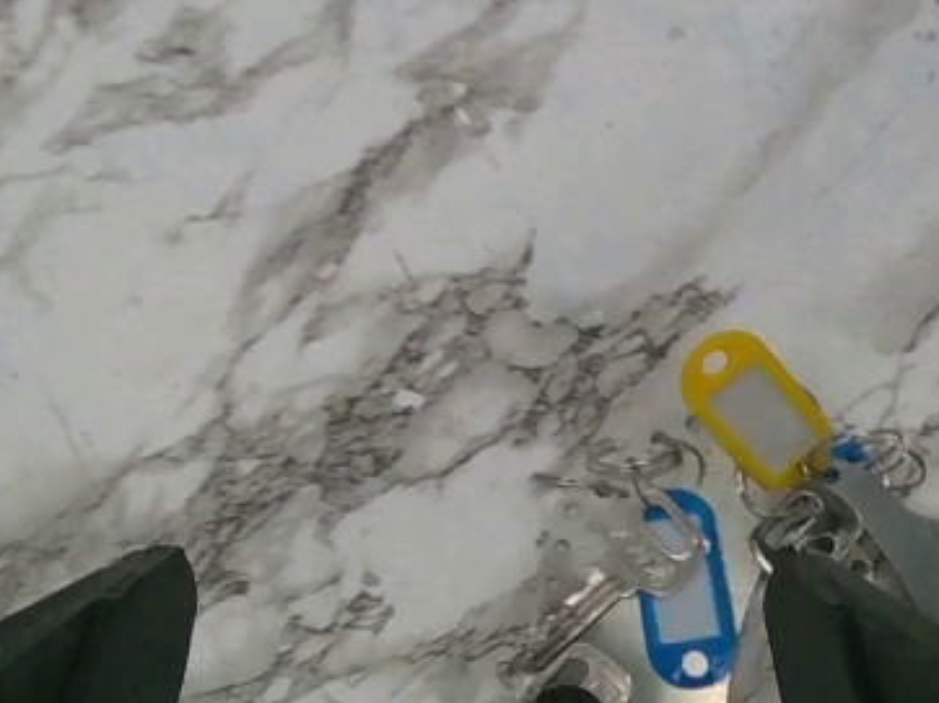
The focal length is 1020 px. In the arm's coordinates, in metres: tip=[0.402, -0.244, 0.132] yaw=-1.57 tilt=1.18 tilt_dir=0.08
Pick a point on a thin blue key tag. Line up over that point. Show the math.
Thin blue key tag: at (686, 623)
Spot straight below the gripper: (577, 650)
Offset right in the picture ≈ 0.027 m
Offset up in the picture ≈ 0.006 m
Picture right, in the arm's axes = (cos(yaw), sin(yaw)) = (cos(-1.57), sin(-1.57)) = (0.001, -1.000)
Picture up, in the arm's axes = (-sin(yaw), cos(yaw)) = (1.000, 0.001)
Move = offset right * picture right + offset up * picture up = 0.027 * (0.001, -1.000) + 0.006 * (1.000, 0.001) = (0.006, -0.027) m
Target = tip + move = (0.402, -0.244) + (0.006, -0.027) = (0.408, -0.271) m
Distance to move = sqrt(0.006^2 + (-0.027)^2) = 0.028 m
Lined up before moving (within 0.02 m)? 0.028 >= 0.02, so no
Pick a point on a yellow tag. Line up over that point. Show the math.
Yellow tag: at (766, 421)
Spot straight below the gripper: (577, 650)
Offset right in the picture ≈ 0.048 m
Offset up in the picture ≈ 0.049 m
Picture right, in the arm's axes = (cos(yaw), sin(yaw)) = (cos(-1.57), sin(-1.57)) = (0.001, -1.000)
Picture up, in the arm's axes = (-sin(yaw), cos(yaw)) = (1.000, 0.001)
Move = offset right * picture right + offset up * picture up = 0.048 * (0.001, -1.000) + 0.049 * (1.000, 0.001) = (0.049, -0.048) m
Target = tip + move = (0.402, -0.244) + (0.049, -0.048) = (0.451, -0.292) m
Distance to move = sqrt(0.049^2 + (-0.048)^2) = 0.069 m
Lined up before moving (within 0.02 m)? 0.069 >= 0.02, so no
